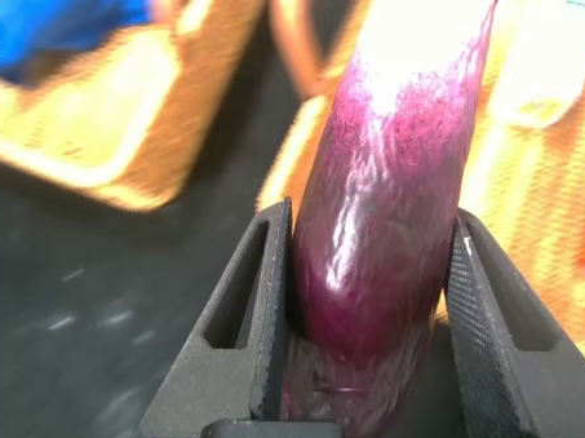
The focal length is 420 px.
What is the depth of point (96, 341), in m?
0.30
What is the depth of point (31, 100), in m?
0.34
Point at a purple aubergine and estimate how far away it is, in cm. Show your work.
Pixel: (379, 207)
Edges: (303, 200), (452, 228)
Apparent span = √((452 − 303)² + (228 − 200)²) = 152 px
Physical span ≈ 4.0 cm
Depth = focal length × physical span ÷ apparent span = 420 × 4.0 ÷ 152 = 11.1 cm
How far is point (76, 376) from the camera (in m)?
0.30
